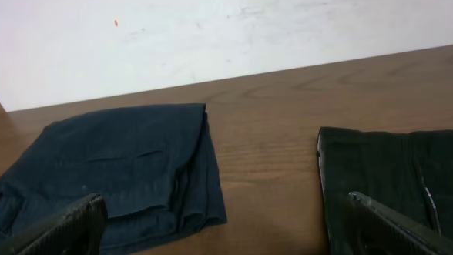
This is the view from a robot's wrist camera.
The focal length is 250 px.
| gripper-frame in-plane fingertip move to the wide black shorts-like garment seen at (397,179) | right: 19 cm / down: 11 cm |
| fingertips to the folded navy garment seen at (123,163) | 24 cm |
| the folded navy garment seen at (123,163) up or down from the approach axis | down |
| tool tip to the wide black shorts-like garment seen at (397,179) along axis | 15 cm |
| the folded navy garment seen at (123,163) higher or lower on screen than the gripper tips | higher |
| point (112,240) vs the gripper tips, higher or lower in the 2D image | lower |
